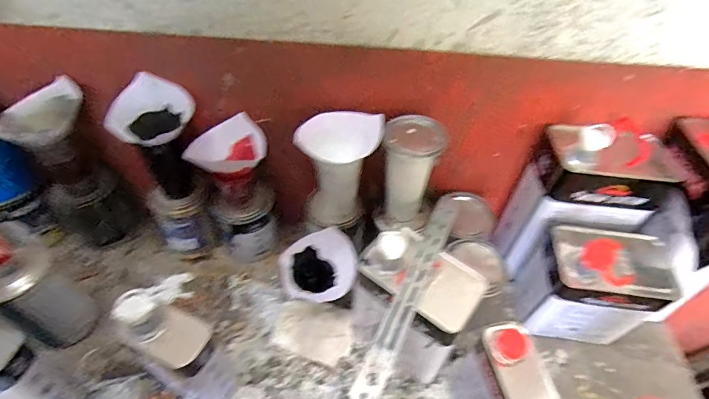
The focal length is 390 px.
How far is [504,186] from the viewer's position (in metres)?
0.717

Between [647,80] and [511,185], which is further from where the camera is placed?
[511,185]

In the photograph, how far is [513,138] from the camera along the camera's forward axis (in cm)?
65.2

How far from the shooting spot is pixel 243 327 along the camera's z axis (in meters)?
0.677

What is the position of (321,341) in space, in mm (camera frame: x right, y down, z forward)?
(-53, 231, 642)

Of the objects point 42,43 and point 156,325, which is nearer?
point 156,325

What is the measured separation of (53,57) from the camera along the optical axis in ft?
1.896

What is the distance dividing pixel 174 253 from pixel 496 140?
0.611 metres

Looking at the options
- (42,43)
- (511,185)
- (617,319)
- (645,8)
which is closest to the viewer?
(645,8)

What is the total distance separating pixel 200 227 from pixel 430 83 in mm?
471

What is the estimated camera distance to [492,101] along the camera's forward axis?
603 millimetres

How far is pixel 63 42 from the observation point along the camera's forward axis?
58.3 centimetres

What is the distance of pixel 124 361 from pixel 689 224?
88.7cm

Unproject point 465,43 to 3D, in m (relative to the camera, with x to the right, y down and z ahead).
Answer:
(0.151, -0.211, 0.524)

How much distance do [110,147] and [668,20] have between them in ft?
2.720

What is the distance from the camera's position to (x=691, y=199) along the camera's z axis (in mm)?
538

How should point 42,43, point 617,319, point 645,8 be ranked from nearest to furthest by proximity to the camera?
point 645,8
point 42,43
point 617,319

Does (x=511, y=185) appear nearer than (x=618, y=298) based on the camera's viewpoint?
No

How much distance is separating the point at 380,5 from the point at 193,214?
0.461 m

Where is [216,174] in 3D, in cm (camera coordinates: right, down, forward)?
(-20.7, -3.8, 59.3)

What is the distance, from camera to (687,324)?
843mm

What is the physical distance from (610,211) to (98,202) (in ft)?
2.877

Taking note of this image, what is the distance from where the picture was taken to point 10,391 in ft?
1.547
